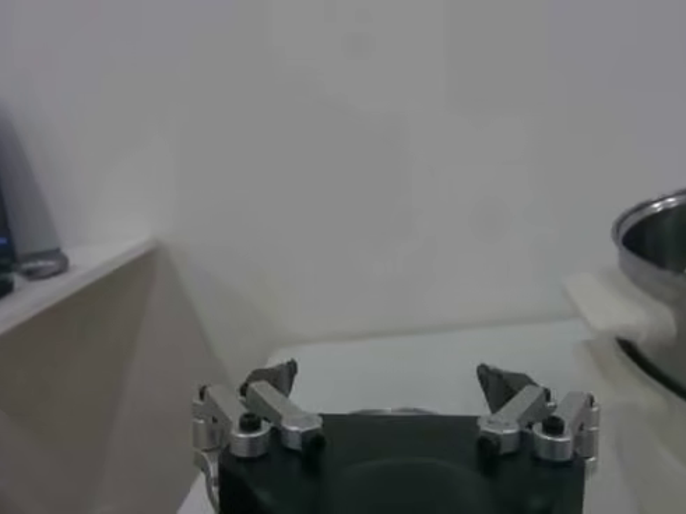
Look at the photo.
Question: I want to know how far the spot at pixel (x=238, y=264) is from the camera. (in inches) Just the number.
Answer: 28.6

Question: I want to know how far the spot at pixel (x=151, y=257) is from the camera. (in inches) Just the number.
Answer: 29.8

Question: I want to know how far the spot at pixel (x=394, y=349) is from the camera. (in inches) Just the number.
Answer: 25.4

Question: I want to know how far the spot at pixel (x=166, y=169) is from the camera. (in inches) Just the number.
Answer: 28.0

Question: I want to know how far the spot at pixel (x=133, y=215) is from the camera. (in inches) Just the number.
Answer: 29.3

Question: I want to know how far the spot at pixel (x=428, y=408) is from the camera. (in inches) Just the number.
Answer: 20.0

